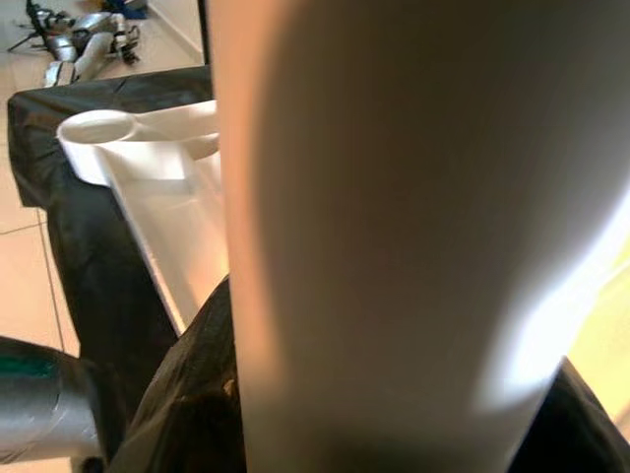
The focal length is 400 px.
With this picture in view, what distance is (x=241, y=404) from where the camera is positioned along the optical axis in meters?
0.062

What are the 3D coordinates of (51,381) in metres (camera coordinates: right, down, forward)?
(-0.185, 0.107, 0.280)

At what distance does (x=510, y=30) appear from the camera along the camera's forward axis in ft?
0.125

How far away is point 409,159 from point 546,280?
0.079ft

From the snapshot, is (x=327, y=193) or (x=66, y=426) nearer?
(x=327, y=193)

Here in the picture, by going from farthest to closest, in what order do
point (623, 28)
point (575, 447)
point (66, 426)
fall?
point (66, 426) → point (575, 447) → point (623, 28)

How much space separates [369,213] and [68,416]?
0.326m

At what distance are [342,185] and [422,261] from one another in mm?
13

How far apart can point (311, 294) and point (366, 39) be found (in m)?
0.031

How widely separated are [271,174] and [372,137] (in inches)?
0.53

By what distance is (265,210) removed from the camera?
51 mm

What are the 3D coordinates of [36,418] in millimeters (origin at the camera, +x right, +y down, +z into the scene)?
(-189, 128, 271)

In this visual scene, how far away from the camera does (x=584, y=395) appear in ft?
0.202

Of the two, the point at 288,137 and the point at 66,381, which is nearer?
the point at 288,137

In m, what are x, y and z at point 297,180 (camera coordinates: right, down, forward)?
(-0.002, -0.006, 0.048)

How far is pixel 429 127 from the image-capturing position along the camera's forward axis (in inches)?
1.66

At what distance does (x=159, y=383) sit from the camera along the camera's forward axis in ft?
0.207

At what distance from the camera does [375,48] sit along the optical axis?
40 millimetres

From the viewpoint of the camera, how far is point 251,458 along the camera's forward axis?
6.4 cm

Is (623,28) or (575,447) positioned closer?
(623,28)

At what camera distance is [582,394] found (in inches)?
2.42

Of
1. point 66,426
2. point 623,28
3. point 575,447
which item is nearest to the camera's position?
point 623,28
